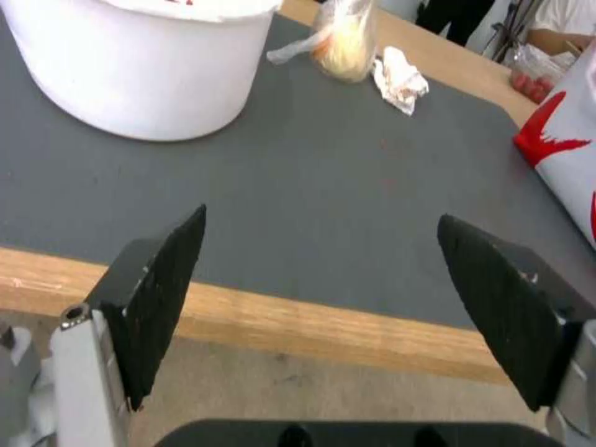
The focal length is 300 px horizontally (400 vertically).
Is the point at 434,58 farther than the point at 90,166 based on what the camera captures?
Yes

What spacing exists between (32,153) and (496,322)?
0.268 meters

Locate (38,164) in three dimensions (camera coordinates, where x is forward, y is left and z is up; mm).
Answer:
(195, 170, 29)

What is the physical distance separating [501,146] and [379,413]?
808 millimetres

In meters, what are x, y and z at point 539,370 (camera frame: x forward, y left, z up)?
(0.082, -0.066, -0.030)

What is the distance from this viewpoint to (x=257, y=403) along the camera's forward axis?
93.3 cm

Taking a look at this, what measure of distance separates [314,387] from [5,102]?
0.970m

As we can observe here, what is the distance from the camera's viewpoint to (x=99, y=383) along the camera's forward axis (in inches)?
2.44

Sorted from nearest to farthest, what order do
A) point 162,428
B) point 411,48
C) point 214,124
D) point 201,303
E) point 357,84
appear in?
1. point 201,303
2. point 214,124
3. point 357,84
4. point 411,48
5. point 162,428

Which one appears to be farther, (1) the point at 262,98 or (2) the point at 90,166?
(1) the point at 262,98

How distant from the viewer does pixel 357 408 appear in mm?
1016

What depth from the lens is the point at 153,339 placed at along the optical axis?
3.47 inches

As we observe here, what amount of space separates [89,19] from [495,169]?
464 millimetres

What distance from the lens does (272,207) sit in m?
0.243

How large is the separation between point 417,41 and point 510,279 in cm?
66.8

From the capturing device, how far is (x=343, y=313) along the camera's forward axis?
0.210 m

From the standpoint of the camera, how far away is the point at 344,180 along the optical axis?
0.292 metres

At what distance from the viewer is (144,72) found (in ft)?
0.626

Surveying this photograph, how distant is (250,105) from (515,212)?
33.2cm

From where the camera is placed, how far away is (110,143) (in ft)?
0.730

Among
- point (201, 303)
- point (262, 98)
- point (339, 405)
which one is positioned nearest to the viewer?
point (201, 303)

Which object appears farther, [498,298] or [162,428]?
[162,428]

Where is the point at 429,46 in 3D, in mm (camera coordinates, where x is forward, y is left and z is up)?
(665, -292, 296)
